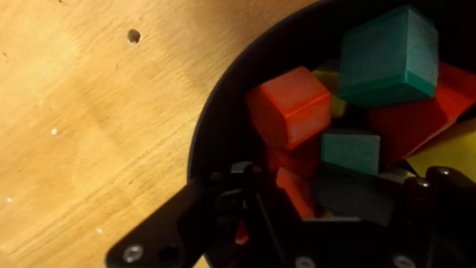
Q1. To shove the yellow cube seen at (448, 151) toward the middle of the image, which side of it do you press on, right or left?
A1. right

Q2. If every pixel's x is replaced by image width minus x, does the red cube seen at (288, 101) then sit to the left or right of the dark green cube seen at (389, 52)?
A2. right

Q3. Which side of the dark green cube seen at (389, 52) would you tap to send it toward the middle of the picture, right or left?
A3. right

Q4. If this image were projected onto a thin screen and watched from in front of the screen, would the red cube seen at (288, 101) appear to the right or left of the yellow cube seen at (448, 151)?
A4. left

